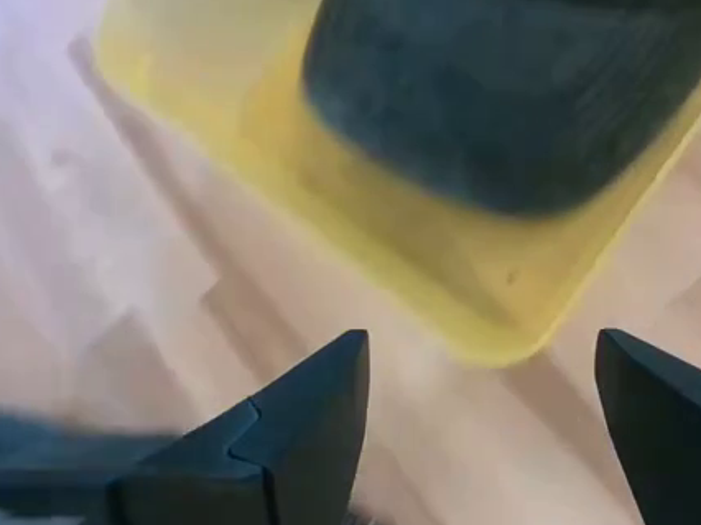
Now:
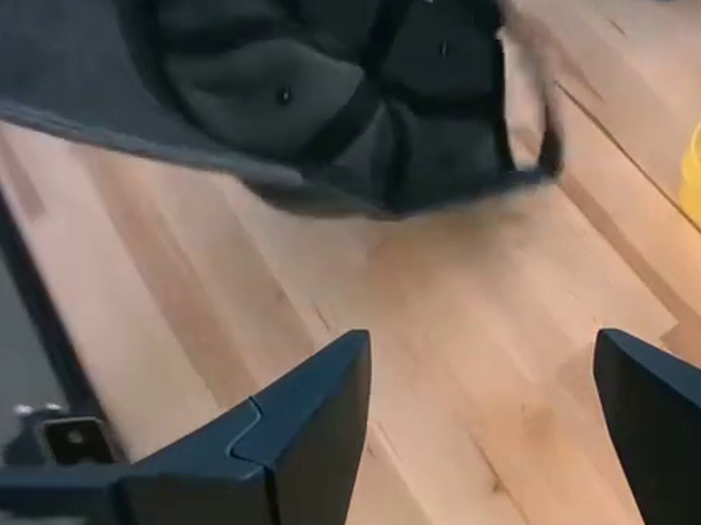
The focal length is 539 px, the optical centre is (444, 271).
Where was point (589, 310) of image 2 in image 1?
[129, 268]
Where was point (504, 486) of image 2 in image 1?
hidden
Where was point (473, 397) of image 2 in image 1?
[4, 382]
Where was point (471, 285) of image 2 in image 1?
[11, 246]
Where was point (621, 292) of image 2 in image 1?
[164, 243]
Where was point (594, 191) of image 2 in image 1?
[147, 116]
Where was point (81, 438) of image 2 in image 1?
out of view
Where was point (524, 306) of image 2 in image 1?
[62, 269]
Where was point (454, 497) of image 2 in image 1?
out of view
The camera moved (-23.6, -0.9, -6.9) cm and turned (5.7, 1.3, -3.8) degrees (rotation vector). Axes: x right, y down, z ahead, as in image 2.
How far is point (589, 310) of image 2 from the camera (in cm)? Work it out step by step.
In image 1: (129, 268)
Lens distortion: small
With the camera's turn undone = (129, 268) rotated by (-5.7, -1.3, 3.8) degrees = (111, 300)
Shift in x = 111 - 589 = -478 px
Pixels from centre = 111 - 444 = -333 px
Depth = (focal length * move right - pixels from centre * move ahead) / shift = (539 * (-23.6) - (-333) * (-6.9)) / (-478) = (-12720.4 - 2297.7) / (-478) = -15018.1 / (-478) = 31.4 cm
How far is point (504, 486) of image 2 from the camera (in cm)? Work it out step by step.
In image 1: hidden, so can't triangulate
Depth ~ 29.7 cm
